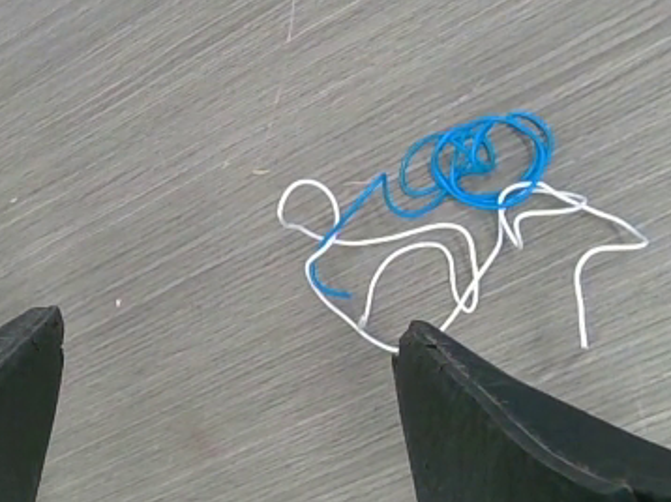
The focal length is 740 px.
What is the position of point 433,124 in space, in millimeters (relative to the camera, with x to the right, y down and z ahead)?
(43, -56, 335)

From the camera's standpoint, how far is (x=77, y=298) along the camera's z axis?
358mm

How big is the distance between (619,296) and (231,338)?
16.3 centimetres

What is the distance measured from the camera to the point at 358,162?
339mm

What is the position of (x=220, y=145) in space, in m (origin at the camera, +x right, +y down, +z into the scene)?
(-0.057, -0.052, 0.358)

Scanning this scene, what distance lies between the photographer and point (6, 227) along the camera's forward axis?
1.239 feet

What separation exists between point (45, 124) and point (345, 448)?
0.770 feet

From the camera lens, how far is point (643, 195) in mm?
309

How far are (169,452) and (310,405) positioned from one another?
2.76 inches

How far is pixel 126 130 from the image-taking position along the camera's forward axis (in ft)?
1.22

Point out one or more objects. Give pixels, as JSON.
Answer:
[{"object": "blue cable", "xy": [480, 160]}, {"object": "white cable", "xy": [432, 244]}]

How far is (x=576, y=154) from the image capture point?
0.32 meters

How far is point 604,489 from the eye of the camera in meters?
0.07

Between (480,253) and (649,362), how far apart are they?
7.5cm

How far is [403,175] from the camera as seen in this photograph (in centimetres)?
33.2

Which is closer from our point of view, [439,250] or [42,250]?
[439,250]

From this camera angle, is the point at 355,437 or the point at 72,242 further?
the point at 72,242

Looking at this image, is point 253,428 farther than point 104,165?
No
